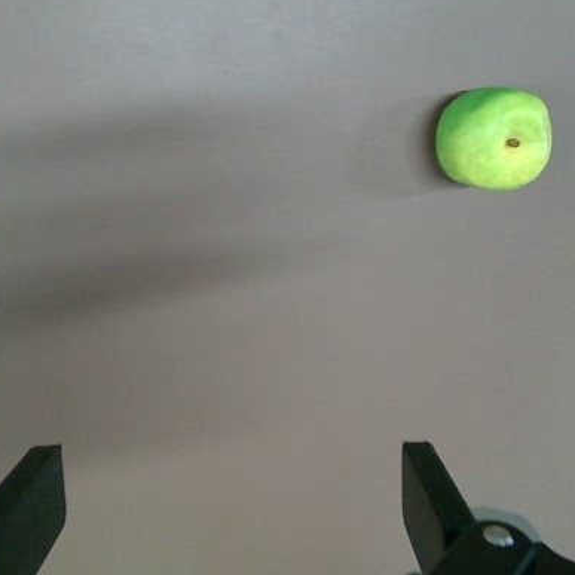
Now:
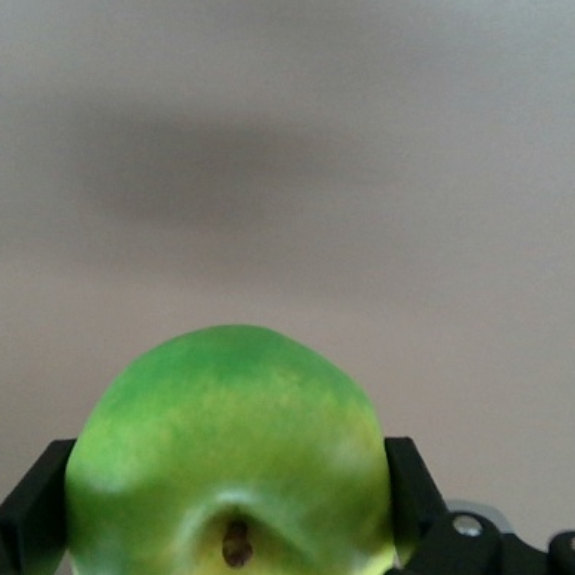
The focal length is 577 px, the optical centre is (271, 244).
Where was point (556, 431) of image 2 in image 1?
[371, 420]
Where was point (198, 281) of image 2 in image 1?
out of view
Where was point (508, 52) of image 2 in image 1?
[186, 73]
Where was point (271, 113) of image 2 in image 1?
out of view
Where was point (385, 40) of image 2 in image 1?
[67, 87]
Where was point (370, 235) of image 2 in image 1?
[122, 281]
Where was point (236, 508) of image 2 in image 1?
moved
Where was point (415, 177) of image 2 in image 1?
[144, 211]
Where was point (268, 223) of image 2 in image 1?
[12, 300]
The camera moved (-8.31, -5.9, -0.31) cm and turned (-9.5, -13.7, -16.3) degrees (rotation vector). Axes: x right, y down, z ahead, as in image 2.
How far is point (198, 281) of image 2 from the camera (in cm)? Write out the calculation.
Same point in image 1: out of view, so can't triangulate
Estimated depth ≈ 52.7 cm
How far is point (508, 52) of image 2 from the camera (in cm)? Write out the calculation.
Same point in image 1: (186, 73)
Lens distortion: small
Corrected for the turn = (186, 73) rotated by (9.5, 13.7, 16.3) degrees = (392, -36)
Disparity in x = 392 − 508 = -116 px
Pixels from centre = 392 − 271 = 121 px
Depth = (focal length × move right − pixels from centre × move ahead) / disparity = (577 × (-8.31) − 121 × (-0.31)) / (-116) = (-4794.87 − (-37.51)) / (-116) = -4757.36 / (-116) = 41.0 cm
